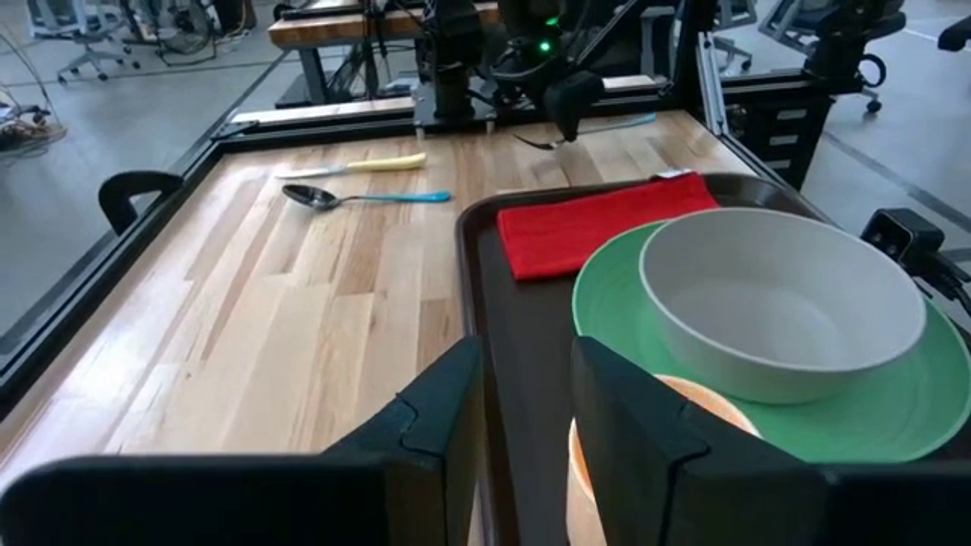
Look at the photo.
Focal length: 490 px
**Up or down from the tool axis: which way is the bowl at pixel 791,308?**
down

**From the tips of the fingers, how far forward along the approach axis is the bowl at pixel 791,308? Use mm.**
~258 millimeters

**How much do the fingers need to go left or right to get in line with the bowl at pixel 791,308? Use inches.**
9.0 inches to the right

